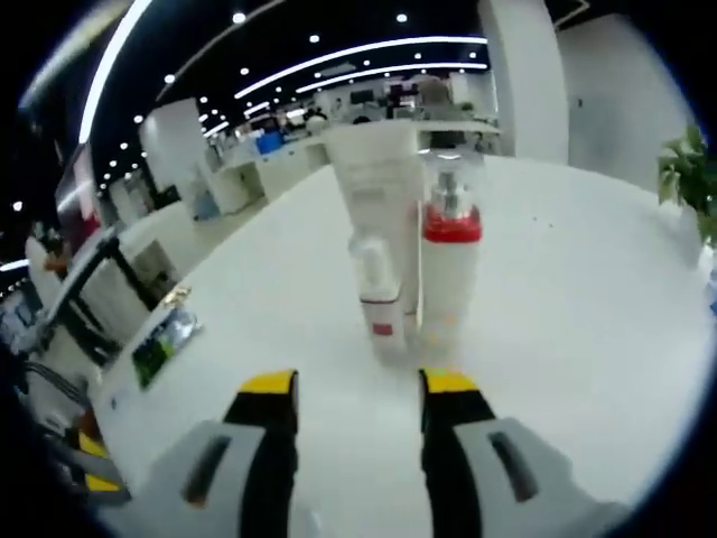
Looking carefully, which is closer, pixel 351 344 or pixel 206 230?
pixel 351 344

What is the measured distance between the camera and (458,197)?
11.8 cm

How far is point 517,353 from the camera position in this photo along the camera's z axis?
0.170 m

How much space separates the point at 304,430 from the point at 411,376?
103 mm

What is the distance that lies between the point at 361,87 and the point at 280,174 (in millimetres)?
3681

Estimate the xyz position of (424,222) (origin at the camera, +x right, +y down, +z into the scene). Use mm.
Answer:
(38, -26, 133)

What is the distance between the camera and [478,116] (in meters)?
3.745

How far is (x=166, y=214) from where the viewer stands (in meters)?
1.347

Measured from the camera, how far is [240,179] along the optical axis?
10.274 feet

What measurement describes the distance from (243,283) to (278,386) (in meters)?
0.315

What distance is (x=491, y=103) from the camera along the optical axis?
12.542 feet

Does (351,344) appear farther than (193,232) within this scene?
No

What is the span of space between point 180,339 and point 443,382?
35.0cm

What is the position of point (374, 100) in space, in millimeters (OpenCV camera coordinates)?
(354, -3838, 4402)

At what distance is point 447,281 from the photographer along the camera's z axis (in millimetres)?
139

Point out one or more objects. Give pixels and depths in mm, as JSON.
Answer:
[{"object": "white tube", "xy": [378, 213], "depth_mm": 145}, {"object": "pump bottle", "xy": [448, 274], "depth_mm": 135}, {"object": "white tabletop", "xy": [560, 291], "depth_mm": 205}]

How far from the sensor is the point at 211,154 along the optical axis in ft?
9.364

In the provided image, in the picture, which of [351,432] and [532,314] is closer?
[351,432]
